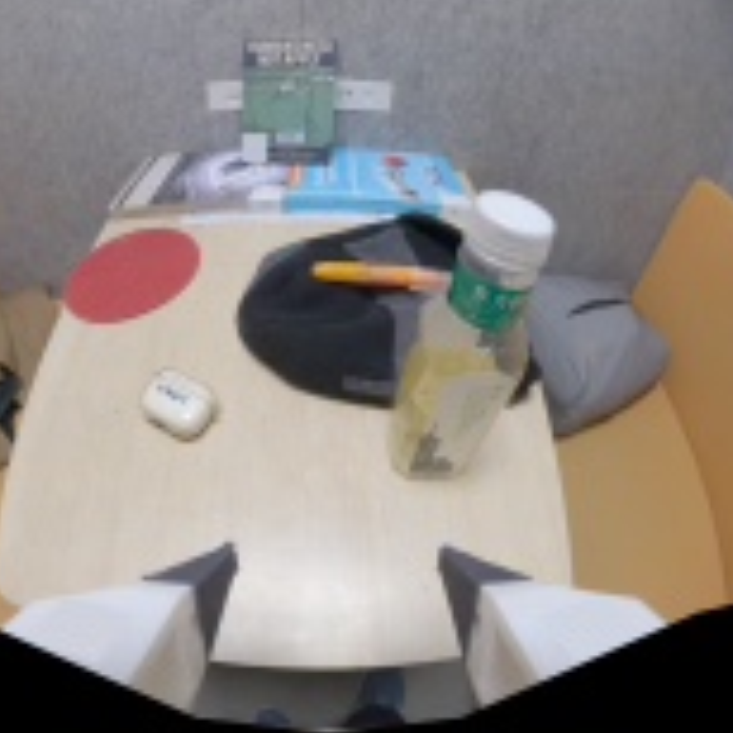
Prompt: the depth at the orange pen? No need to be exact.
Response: Approx. 15in.

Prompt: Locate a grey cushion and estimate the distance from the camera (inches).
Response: 592,354, 24in

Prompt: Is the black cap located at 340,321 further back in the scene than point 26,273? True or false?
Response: False.

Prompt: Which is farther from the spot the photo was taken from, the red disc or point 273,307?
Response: The red disc.

